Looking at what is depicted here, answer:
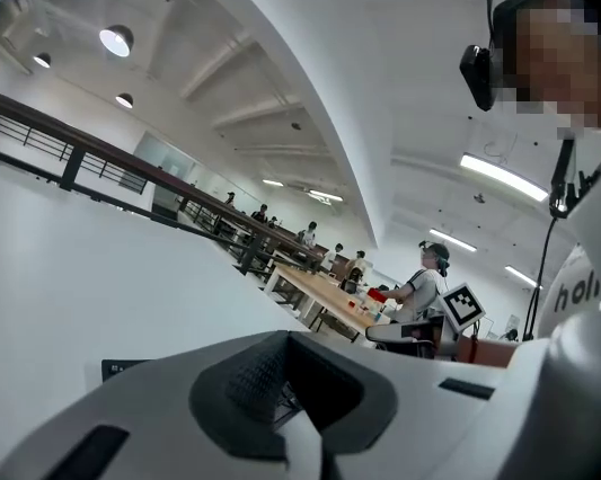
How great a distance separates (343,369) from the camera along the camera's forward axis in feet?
0.221

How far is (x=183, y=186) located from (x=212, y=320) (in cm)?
77.1

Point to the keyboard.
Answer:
(120, 369)

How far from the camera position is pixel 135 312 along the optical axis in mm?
196

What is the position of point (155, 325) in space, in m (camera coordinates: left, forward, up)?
(0.240, 0.204, -0.140)

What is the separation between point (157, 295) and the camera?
0.273m

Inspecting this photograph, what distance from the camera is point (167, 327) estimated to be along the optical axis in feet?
0.718

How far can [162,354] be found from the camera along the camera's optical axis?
166 millimetres

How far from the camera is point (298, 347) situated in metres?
0.092

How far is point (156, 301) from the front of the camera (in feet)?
0.841

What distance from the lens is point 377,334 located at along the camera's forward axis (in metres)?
0.241

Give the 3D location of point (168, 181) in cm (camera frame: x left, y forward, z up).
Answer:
(64.6, 68.4, 30.1)

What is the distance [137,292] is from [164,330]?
11.3 cm
